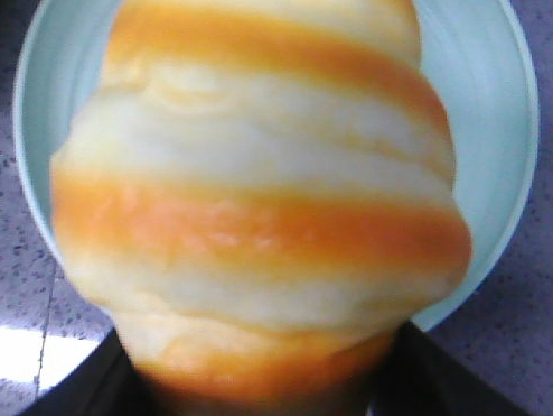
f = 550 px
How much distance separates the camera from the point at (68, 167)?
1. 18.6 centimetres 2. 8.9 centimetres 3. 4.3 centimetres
2. 8.9 centimetres
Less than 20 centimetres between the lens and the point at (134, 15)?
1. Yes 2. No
1. Yes
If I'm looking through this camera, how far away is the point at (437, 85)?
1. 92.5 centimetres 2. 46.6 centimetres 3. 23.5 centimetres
3. 23.5 centimetres
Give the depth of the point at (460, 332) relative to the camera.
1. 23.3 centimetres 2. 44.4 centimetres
1. 23.3 centimetres
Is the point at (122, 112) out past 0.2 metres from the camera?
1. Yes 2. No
2. No
